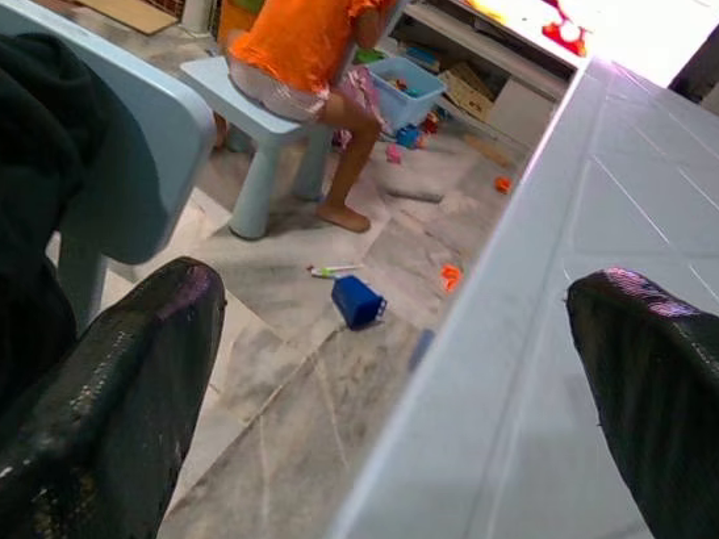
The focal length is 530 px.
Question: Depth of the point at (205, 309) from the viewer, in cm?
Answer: 9.1 centimeters

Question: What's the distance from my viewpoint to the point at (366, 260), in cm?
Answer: 134.2 centimeters

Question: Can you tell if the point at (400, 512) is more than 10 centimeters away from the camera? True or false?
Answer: true

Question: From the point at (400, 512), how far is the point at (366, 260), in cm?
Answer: 121.4 centimeters

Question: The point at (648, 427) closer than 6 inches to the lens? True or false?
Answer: true

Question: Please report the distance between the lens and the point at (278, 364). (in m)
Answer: 1.046 meters

